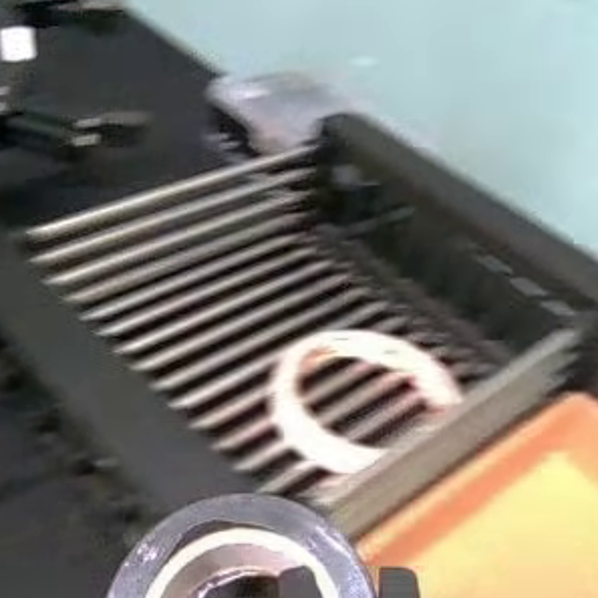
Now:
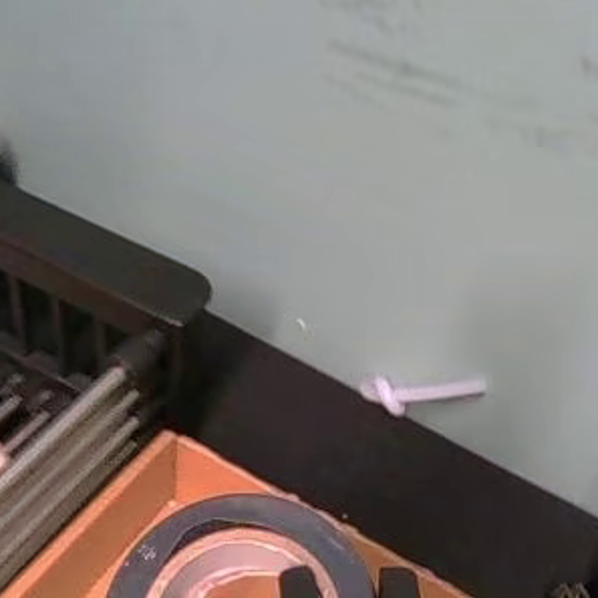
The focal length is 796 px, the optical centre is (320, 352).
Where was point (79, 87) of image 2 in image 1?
[527, 127]
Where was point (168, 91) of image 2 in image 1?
out of view
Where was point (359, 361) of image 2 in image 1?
out of view
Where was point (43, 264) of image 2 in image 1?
[513, 247]
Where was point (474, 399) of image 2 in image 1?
out of view
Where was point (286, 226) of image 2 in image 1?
out of view
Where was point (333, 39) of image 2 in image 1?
out of view
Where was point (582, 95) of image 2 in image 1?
out of view
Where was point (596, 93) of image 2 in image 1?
out of view
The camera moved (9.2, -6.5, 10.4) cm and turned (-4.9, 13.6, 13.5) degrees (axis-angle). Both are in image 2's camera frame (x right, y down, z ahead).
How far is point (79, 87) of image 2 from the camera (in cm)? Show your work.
Same point in image 1: (527, 127)
Lens distortion: small
With the camera's turn undone = (527, 127) rotated by (4.9, -13.6, -13.5) degrees = (272, 38)
Parallax in x = 272 - 79 = 193 px
Pixels from centre = 272 - 320 = -48 px
Depth = (focal length · move right - pixels from centre · move ahead) / parallax = (796 · 9.2 - (-48) · 10.4) / 193 = (7323.2 - (-499.2)) / 193 = 7822.4 / 193 = 40.5 cm
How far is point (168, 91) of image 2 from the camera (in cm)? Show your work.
Same point in image 1: out of view, so can't triangulate
Estimated depth ≈ 36.8 cm
